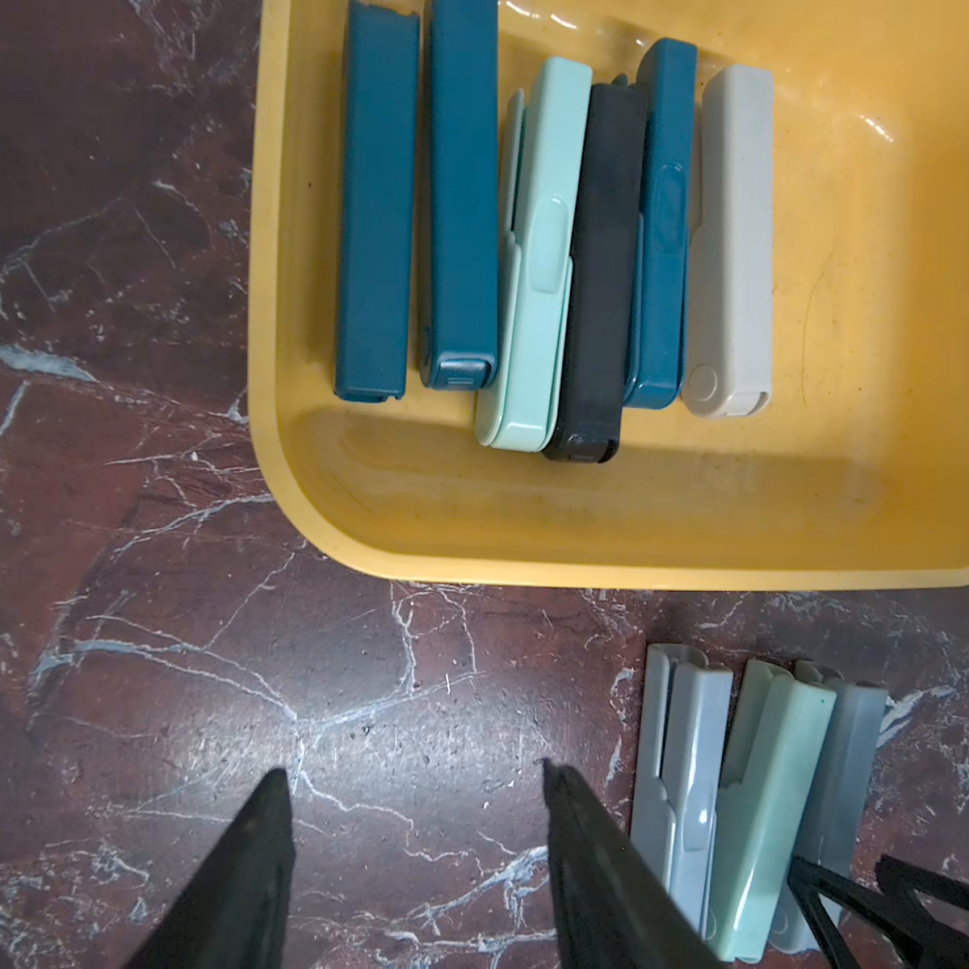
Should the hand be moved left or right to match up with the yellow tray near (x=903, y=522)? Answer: right
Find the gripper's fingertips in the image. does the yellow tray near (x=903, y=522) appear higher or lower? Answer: higher
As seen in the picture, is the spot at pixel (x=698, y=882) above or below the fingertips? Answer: below
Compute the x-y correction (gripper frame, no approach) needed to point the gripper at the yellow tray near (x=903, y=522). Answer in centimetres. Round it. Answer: 25 cm right, 6 cm down
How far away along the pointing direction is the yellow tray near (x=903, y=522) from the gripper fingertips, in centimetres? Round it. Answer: 18 cm
